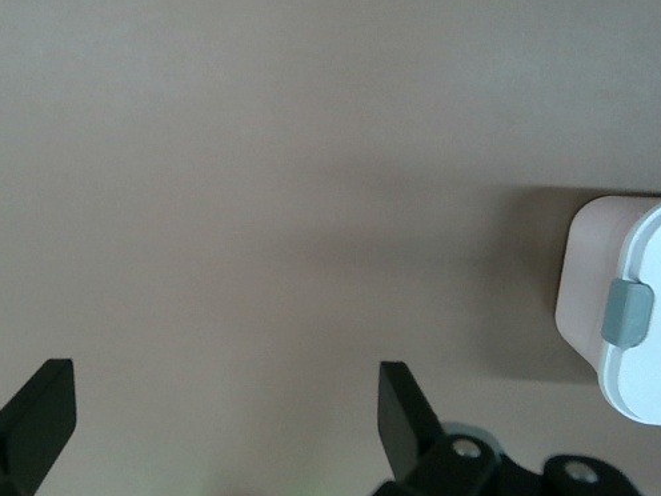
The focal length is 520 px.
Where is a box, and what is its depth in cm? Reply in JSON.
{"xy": [641, 307], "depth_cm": 48.8}
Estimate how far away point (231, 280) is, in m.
0.657
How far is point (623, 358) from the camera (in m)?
0.503
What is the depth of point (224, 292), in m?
0.660
